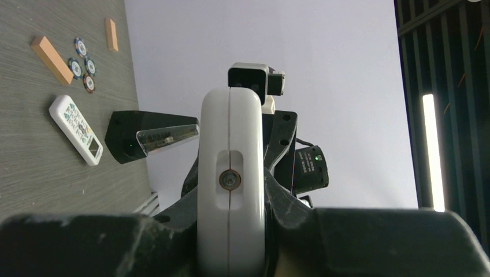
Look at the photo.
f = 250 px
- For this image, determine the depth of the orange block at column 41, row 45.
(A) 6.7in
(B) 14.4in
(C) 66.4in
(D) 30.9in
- (B)
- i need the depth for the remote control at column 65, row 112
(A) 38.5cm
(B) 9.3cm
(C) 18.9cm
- (A)
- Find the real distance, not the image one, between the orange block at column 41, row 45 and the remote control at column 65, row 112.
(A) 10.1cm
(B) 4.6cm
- (A)
